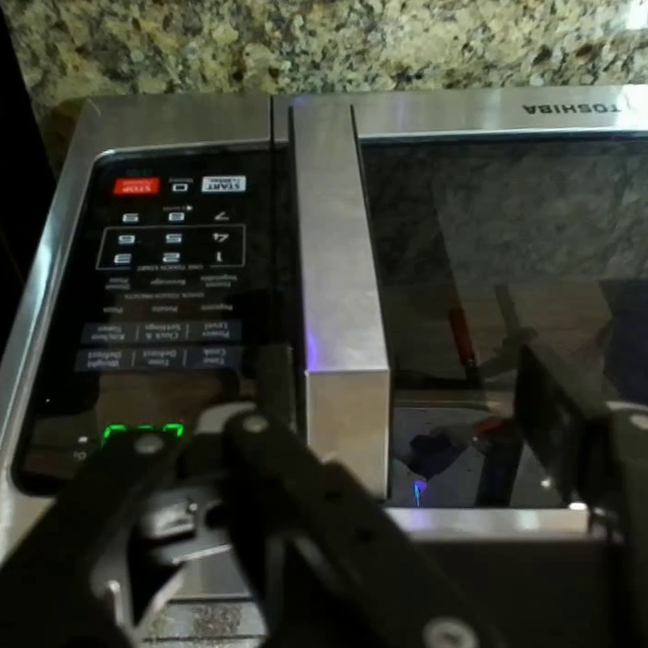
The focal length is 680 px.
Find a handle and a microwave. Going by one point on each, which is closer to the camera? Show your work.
Handle: at (349, 374), depth ≈ 18.9 cm
Microwave: at (315, 250), depth ≈ 22.0 cm
Compare the depths: 18.9 < 22.0
Closer: handle
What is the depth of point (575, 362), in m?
0.241
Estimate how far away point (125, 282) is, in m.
0.265
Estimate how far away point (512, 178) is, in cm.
30.7
